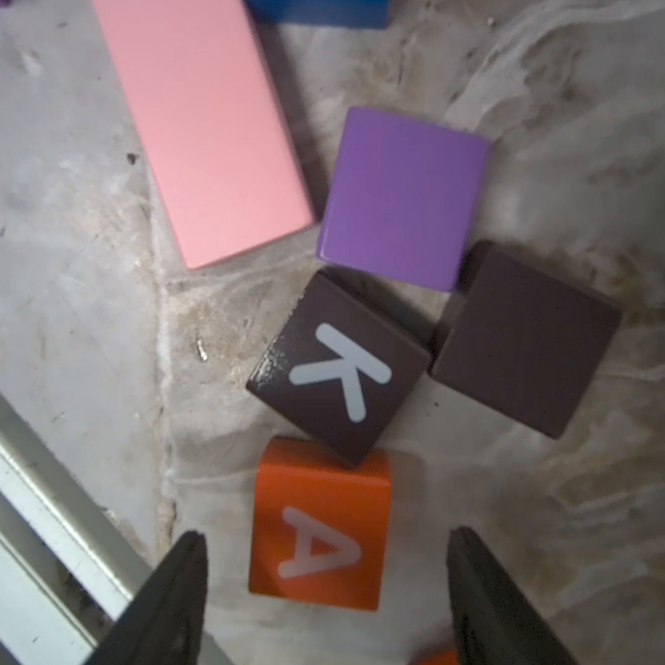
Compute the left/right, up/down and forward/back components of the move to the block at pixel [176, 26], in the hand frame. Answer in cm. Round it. left 3, then up 9, then forward 4
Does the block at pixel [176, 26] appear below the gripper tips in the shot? no
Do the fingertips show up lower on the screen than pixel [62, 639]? no
